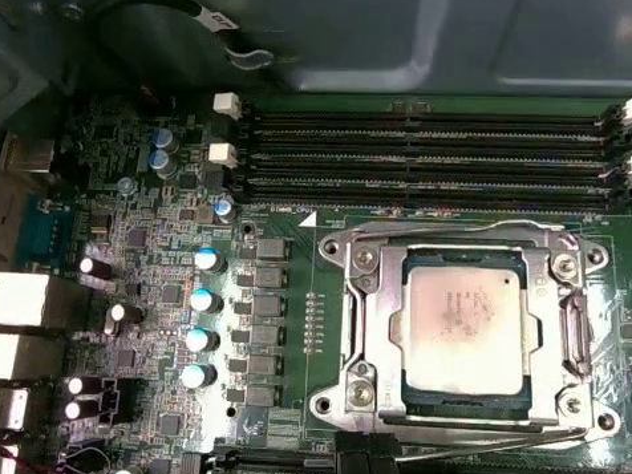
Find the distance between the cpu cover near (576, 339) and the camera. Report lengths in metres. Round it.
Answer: 0.17 metres
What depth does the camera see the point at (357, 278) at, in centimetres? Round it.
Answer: 19 centimetres
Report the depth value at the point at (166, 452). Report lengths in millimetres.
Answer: 184 millimetres
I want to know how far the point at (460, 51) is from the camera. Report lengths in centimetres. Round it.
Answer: 18 centimetres
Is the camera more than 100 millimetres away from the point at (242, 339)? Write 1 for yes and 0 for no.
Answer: 1
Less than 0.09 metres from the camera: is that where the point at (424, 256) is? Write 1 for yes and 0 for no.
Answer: 0
